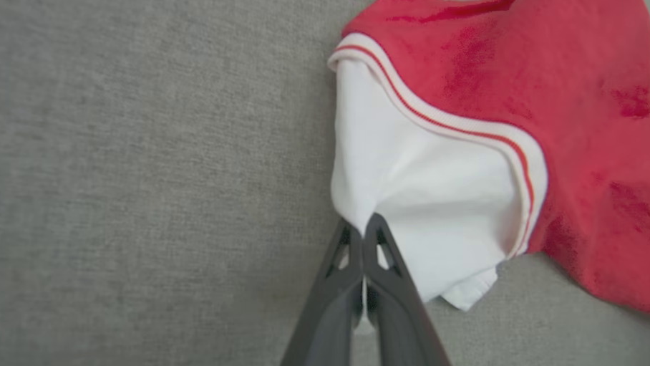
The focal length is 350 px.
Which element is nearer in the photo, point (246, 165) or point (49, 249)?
point (49, 249)

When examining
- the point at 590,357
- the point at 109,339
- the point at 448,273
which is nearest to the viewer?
the point at 109,339

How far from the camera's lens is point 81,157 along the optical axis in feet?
0.39

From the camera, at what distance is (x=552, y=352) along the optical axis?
0.17 meters

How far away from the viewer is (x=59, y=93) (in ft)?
0.40

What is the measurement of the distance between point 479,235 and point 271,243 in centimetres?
8.5

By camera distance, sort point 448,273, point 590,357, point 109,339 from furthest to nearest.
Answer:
point 590,357
point 448,273
point 109,339

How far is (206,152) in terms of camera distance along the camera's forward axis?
13.2 cm

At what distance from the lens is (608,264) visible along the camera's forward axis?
0.19 m

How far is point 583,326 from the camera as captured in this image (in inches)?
7.37

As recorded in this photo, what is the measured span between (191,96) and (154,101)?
0.01 m

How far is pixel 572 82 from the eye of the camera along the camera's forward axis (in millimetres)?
158

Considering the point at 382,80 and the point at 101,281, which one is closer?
the point at 101,281

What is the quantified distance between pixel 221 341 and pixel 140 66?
10.0cm

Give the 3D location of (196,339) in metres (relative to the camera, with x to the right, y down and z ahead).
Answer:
(-0.041, 0.050, 0.116)

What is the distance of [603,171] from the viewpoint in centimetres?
19.7

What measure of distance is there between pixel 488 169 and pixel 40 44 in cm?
16.2

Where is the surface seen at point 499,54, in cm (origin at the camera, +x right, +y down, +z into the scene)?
(8.3, -6.2, 16.1)

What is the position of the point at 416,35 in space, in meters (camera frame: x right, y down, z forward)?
(0.047, -0.076, 0.178)

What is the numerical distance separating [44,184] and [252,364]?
85 mm

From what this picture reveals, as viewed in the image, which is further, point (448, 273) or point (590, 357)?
point (590, 357)

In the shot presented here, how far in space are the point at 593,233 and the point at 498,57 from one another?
123 millimetres

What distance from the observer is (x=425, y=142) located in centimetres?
13.8
